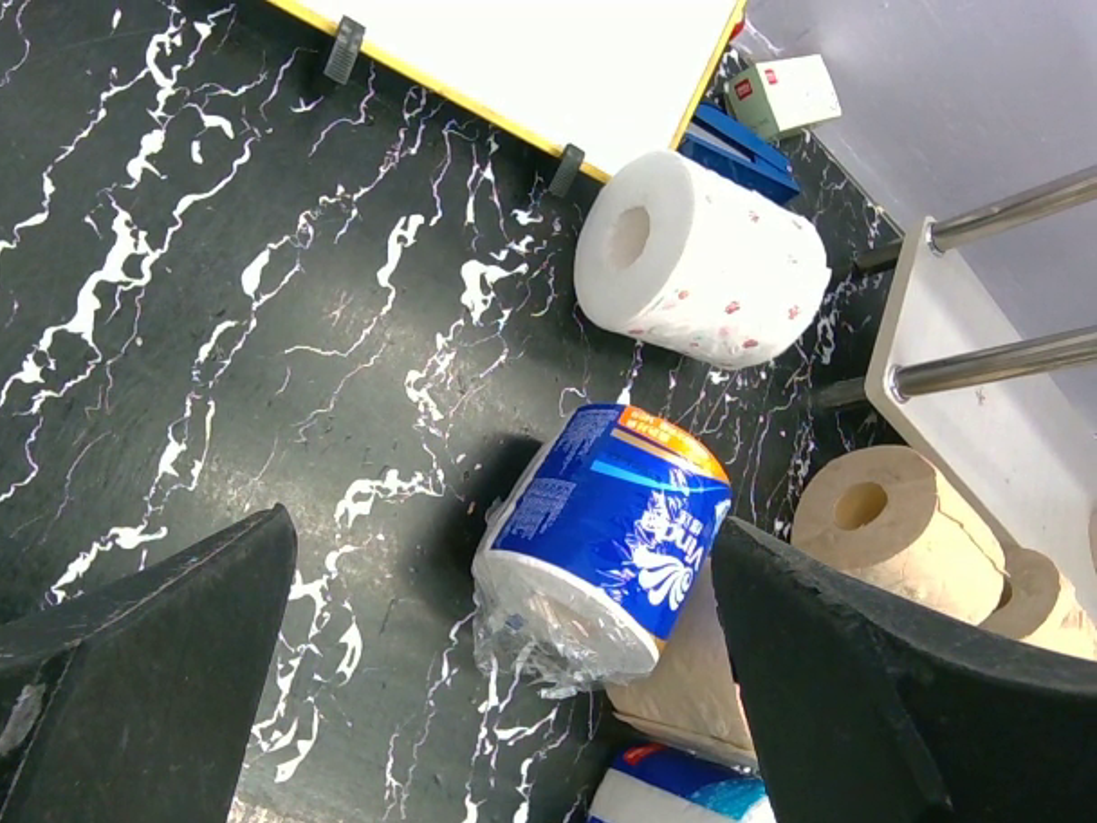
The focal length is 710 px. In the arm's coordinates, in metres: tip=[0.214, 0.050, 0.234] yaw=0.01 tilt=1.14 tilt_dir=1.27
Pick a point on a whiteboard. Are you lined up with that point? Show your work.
Whiteboard: at (598, 76)
Spot straight below the gripper: (240, 545)
Error right in the picture ≈ 0.173 m
Error up in the picture ≈ 0.282 m
Picture right, in the arm's axes = (cos(yaw), sin(yaw)) = (cos(0.01), sin(0.01)) = (1.000, 0.010)
Picture up, in the arm's axes = (-sin(yaw), cos(yaw)) = (-0.010, 1.000)
Move = error right × picture right + error up × picture up = 0.173 × (1.000, 0.010) + 0.282 × (-0.010, 1.000) = (0.170, 0.284) m
Target = tip + move = (0.214, 0.050) + (0.170, 0.284) = (0.384, 0.334) m
Length of the move = √(0.170² + 0.284²) = 0.331 m
Lined up (within 0.02 m)? 0.331 ≥ 0.02, so no
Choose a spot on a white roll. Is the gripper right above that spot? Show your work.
White roll: at (693, 266)
Spot straight below the gripper: (240, 545)
Error right in the picture ≈ 0.204 m
Error up in the picture ≈ 0.153 m
Picture right, in the arm's axes = (cos(yaw), sin(yaw)) = (cos(0.01), sin(0.01)) = (1.000, 0.010)
Picture up, in the arm's axes = (-sin(yaw), cos(yaw)) = (-0.010, 1.000)
Move = error right × picture right + error up × picture up = 0.204 × (1.000, 0.010) + 0.153 × (-0.010, 1.000) = (0.202, 0.155) m
Target = tip + move = (0.214, 0.050) + (0.202, 0.155) = (0.416, 0.205) m
Length of the move = √(0.202² + 0.155²) = 0.255 m
Lined up (within 0.02 m)? 0.255 ≥ 0.02, so no
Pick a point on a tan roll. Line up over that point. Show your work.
Tan roll: at (883, 518)
Spot straight below the gripper: (240, 545)
Error right in the picture ≈ 0.401 m
Error up in the picture ≈ 0.024 m
Picture right, in the arm's axes = (cos(yaw), sin(yaw)) = (cos(0.01), sin(0.01)) = (1.000, 0.010)
Picture up, in the arm's axes = (-sin(yaw), cos(yaw)) = (-0.010, 1.000)
Move = error right × picture right + error up × picture up = 0.401 × (1.000, 0.010) + 0.024 × (-0.010, 1.000) = (0.401, 0.028) m
Target = tip + move = (0.214, 0.050) + (0.401, 0.028) = (0.615, 0.078) m
Length of the move = √(0.401² + 0.028²) = 0.402 m
Lined up to begin with (within 0.02 m)? 0.402 ≥ 0.02, so no
